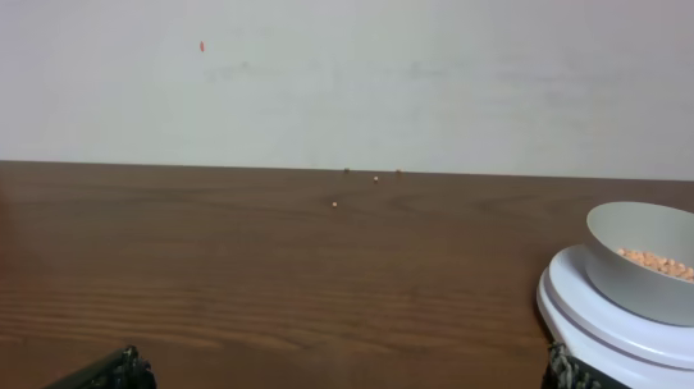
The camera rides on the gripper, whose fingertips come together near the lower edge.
Quick check: fingertips to the white scale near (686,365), along the approach axis, how far?
13.7 centimetres
After a 50 centimetres push forward along its pointing axis, is the end effector still shy of the bowl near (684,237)?
No
Is the bowl leftwards compared to the claw?
No
